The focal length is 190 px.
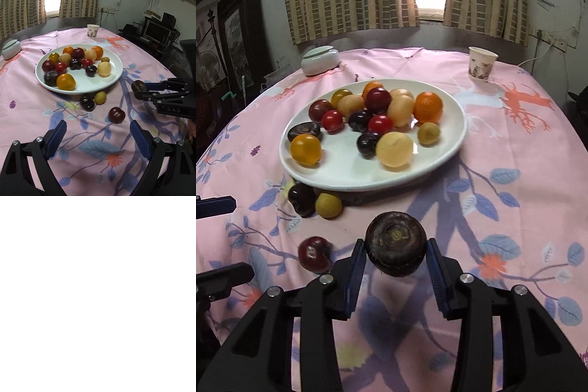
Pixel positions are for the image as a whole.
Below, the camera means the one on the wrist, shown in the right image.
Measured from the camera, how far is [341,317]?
0.213 ft

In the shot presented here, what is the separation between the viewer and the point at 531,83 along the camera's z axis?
350 millimetres

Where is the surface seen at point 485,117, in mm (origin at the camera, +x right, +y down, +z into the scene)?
(151, -129, 255)

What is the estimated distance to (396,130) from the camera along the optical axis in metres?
0.241

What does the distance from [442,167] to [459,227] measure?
74mm

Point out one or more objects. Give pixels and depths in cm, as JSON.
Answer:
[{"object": "dark brown round fruit", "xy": [397, 238], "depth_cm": 11.2}]

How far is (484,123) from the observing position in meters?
0.247

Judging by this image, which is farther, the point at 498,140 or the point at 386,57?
the point at 386,57

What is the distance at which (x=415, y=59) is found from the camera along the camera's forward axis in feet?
1.495

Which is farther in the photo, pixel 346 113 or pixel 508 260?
pixel 346 113

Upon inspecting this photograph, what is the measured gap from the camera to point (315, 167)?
211 millimetres

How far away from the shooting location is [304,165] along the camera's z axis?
8.25 inches

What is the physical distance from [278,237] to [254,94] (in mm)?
1744

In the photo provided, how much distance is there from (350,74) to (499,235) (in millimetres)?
485

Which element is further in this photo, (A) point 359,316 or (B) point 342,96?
(B) point 342,96

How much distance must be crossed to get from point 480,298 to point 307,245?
0.136 metres

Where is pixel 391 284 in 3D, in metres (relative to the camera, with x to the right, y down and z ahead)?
(-0.001, 0.073, 0.139)

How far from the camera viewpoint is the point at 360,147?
20.3 cm
